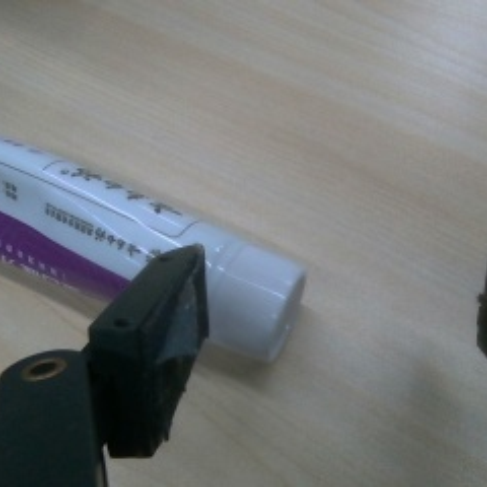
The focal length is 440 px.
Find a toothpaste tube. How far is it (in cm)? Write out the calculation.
Position in the image: (13, 199)
Edge pixels: (58, 281), (100, 176)
Apparent size = sqrt((100 - 58)^2 + (281 - 176)^2) = 113 px
True size: about 3.2 cm
Depth = focal length * true size / apparent size = 440 * 3.2 / 113 = 12.5 cm
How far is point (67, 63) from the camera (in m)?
0.182
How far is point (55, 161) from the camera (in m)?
0.121
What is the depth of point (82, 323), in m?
0.132
